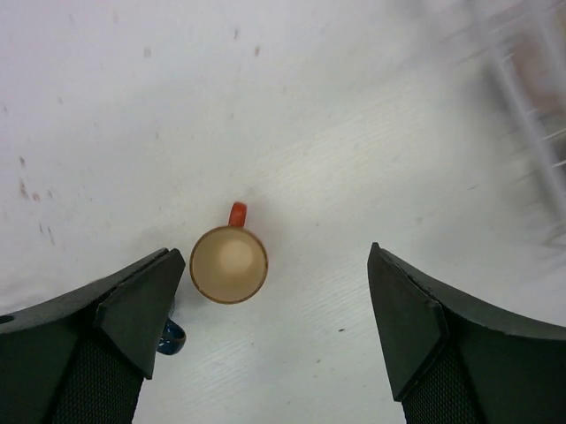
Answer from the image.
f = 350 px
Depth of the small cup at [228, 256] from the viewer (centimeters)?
It's roughly 29.1 centimeters from the lens.

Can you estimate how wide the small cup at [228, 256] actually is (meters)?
Around 0.065 meters across.

